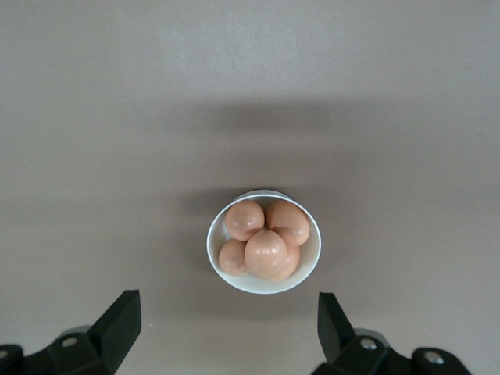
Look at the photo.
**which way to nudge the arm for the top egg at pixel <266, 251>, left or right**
Right.

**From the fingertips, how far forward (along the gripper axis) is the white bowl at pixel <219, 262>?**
Roughly 15.7 cm.

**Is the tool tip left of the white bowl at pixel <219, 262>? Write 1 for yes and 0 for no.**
0

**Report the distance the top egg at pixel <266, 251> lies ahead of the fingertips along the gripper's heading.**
Roughly 12.4 cm.

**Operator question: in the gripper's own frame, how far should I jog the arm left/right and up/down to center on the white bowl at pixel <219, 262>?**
Left by 2.2 cm and down by 3.8 cm.

